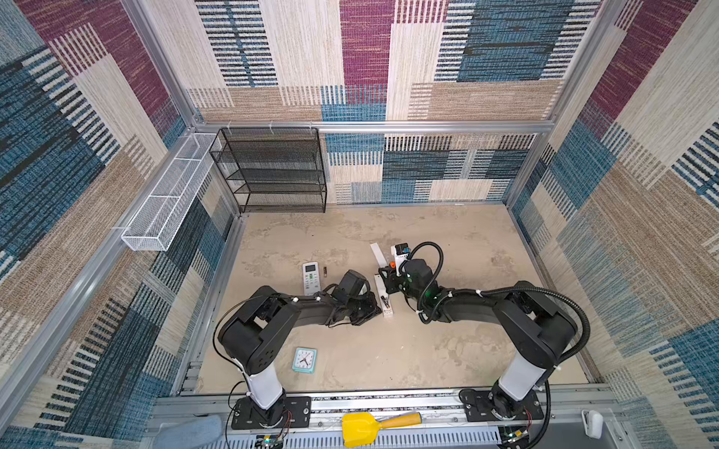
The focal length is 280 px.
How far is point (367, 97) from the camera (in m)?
0.916
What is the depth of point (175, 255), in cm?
86.1
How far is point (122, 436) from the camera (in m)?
0.656
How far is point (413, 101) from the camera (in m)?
0.937
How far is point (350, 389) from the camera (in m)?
0.784
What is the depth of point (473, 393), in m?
0.754
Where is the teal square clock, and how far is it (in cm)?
(304, 358), 81.5 cm
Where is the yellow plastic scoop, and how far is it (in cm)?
(359, 430), 71.2 cm
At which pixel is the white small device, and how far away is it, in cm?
(593, 421), 70.4 cm
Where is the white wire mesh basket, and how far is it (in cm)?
(152, 229), 70.9 cm
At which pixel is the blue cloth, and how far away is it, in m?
(190, 433), 0.685 m
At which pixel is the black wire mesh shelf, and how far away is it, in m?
(267, 170), 1.129 m
